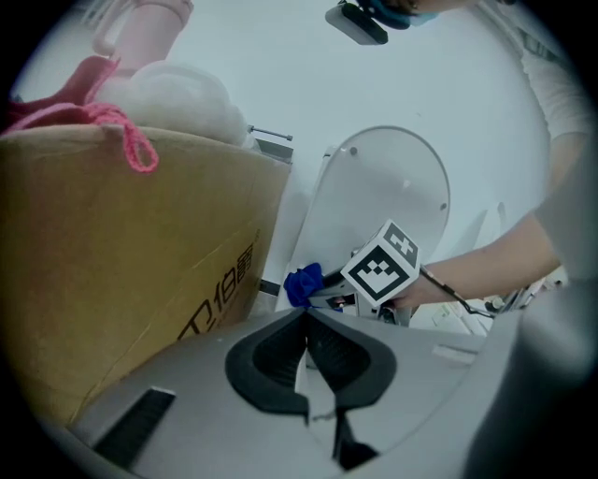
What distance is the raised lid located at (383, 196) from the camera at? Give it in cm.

Somewhere near 27.7 centimeters.

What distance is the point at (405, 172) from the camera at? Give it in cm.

Somewhere near 25.3 centimeters.

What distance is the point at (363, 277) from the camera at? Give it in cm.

Somewhere near 16.4 centimeters.

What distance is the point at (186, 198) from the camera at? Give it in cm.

Somewhere near 8.9 centimeters.

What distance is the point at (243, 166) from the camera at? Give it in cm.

Somewhere near 16.2 centimeters.

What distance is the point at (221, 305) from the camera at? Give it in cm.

Somewhere near 23.1 centimeters.

